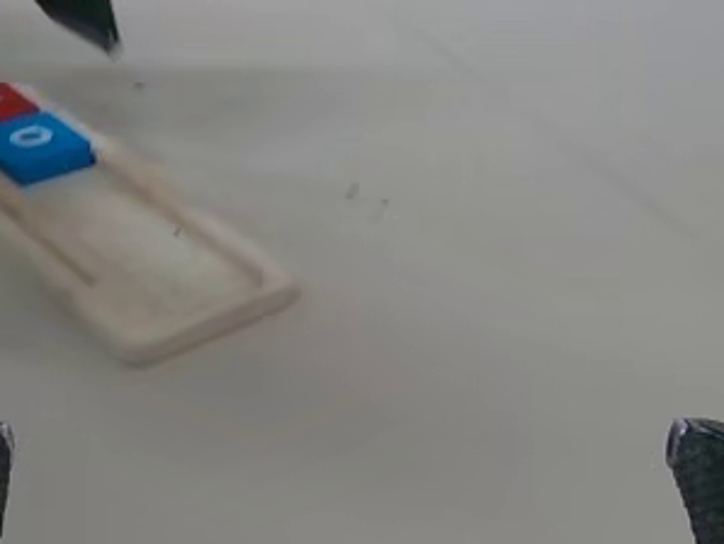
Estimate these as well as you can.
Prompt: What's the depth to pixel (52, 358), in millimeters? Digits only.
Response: 238

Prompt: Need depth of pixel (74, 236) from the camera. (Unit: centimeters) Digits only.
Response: 28.6

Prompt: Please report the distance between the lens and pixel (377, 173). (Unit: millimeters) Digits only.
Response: 350

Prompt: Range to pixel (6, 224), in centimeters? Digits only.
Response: 28.7

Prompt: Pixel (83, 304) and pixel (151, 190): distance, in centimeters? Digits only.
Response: 6.7

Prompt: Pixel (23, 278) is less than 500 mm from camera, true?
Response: yes

